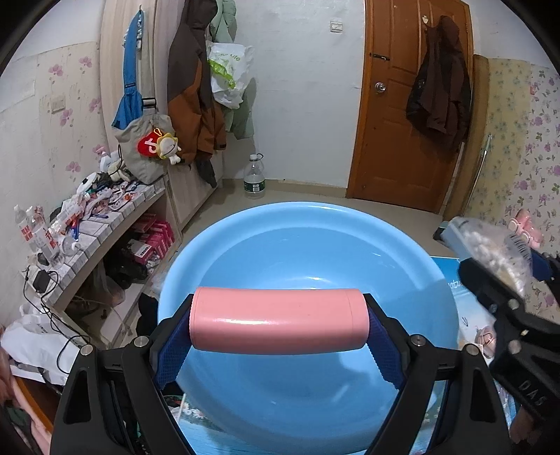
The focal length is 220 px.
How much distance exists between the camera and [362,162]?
144.4cm

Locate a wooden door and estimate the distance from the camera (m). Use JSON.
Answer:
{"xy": [388, 125], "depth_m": 1.231}

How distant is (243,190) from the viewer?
1.69 metres

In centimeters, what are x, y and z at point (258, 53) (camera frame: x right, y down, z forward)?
(-14.0, -124.7, 105.5)

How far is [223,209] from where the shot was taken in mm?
1465

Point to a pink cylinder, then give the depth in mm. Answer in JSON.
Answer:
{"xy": [278, 319], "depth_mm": 92}

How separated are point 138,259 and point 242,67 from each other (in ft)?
3.51

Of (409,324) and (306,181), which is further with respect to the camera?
(306,181)

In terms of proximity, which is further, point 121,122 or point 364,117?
point 364,117

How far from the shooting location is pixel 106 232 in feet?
1.94

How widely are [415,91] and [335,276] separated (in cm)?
146.6

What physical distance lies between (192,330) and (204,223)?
1322 mm

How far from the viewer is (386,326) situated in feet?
0.26

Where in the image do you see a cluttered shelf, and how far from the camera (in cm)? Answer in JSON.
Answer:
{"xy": [105, 217], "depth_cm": 63.1}

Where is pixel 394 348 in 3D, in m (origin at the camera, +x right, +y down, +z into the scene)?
(0.044, 0.043, 0.066)

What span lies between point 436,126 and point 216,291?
153.4 cm

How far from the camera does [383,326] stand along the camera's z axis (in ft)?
0.26

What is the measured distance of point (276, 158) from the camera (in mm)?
1554

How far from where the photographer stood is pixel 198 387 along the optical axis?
9.9cm

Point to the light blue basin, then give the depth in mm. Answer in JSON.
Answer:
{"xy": [315, 238], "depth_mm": 272}

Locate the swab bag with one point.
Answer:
(490, 245)

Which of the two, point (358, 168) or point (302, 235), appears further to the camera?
point (358, 168)
